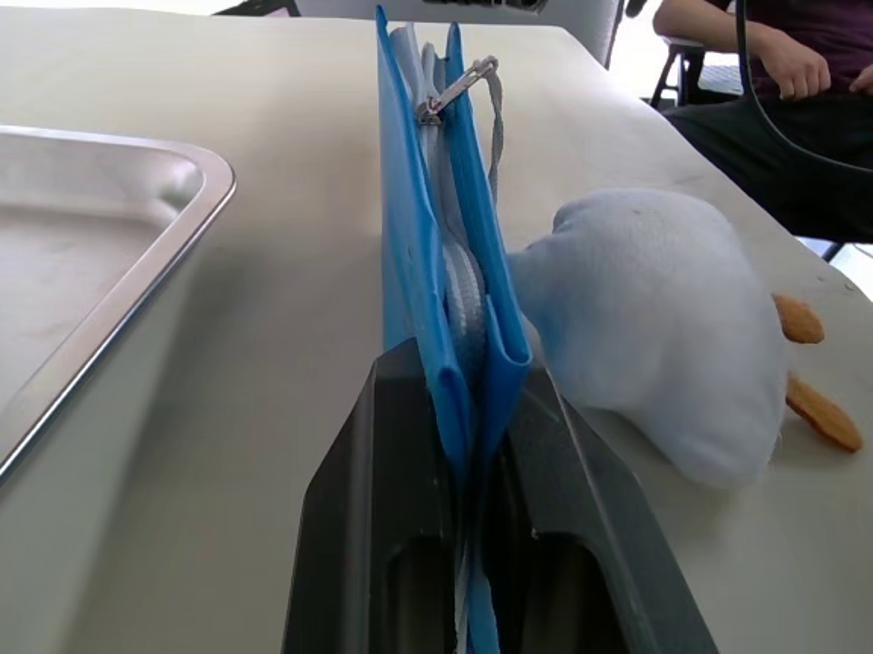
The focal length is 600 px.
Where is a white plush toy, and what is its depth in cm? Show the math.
Pixel: (652, 311)
Edges: (580, 200), (751, 481)
Apparent span = √((751 - 580)² + (481 - 200)²) = 329 px
Actual span ≈ 7.9 cm
Depth = focal length × actual span / apparent span = 600 × 7.9 / 329 = 14.4 cm
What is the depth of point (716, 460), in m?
0.136
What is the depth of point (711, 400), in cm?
13.4
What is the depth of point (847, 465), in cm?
15.4
